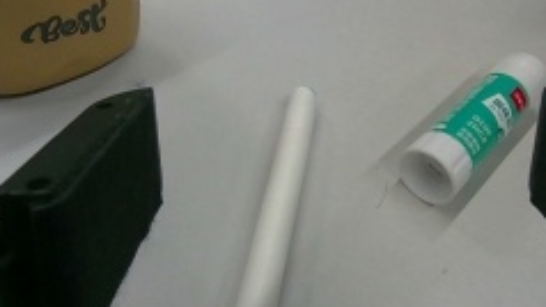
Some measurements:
**Question:** Give me the width of the glue stick @ (448, 154), please. Give it in inches.
**Answer:** roughly 0.9 in

**Question:** I'd like the distance from the camera to the glue stick @ (448, 154). Give it in inches.
**Answer:** roughly 7.4 in

